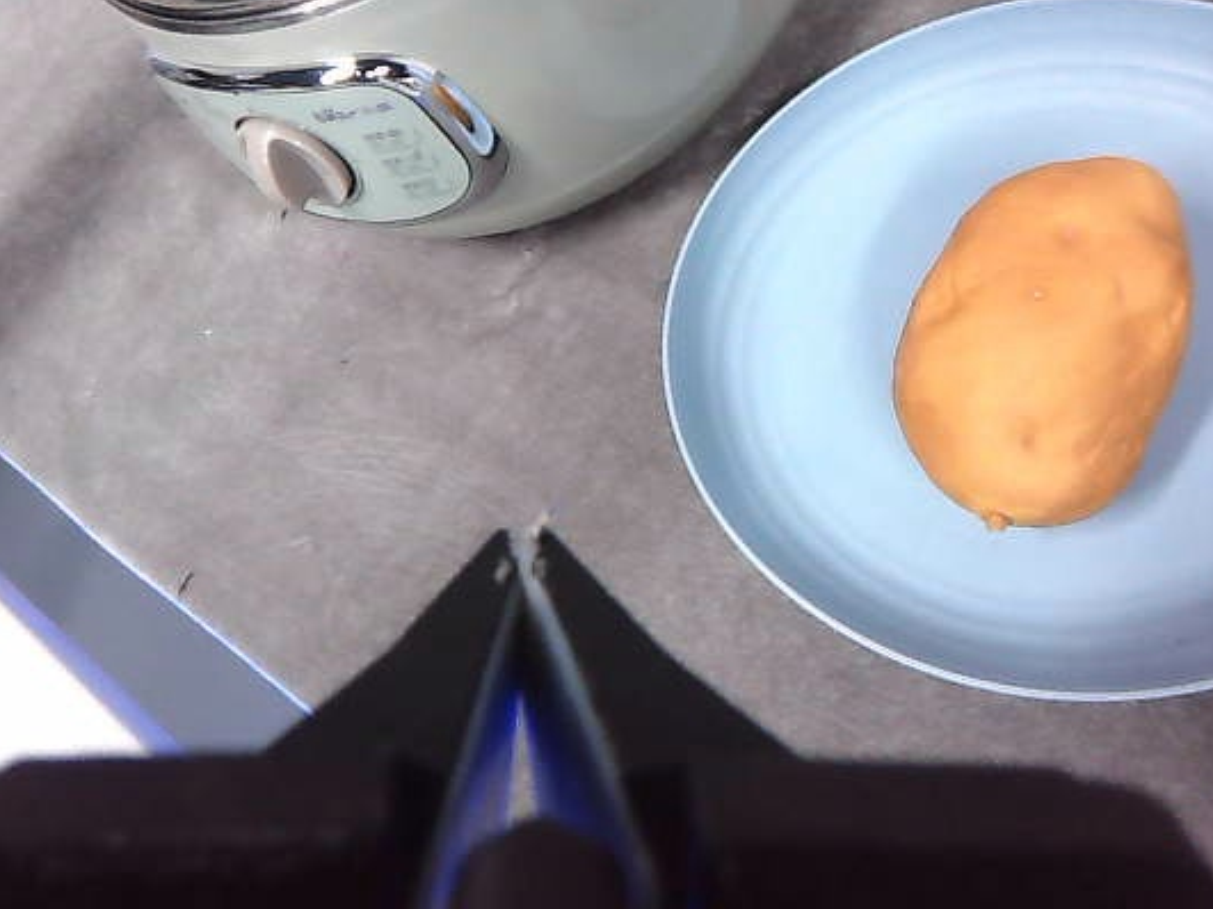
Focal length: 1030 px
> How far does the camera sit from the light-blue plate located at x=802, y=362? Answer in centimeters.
31.5 centimeters
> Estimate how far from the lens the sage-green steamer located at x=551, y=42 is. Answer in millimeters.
287 millimeters
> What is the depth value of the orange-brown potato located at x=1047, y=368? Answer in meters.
0.233 meters
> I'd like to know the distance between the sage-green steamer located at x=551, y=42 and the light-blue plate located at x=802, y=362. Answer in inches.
4.8 inches
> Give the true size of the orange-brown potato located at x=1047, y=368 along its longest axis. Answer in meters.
0.093 meters
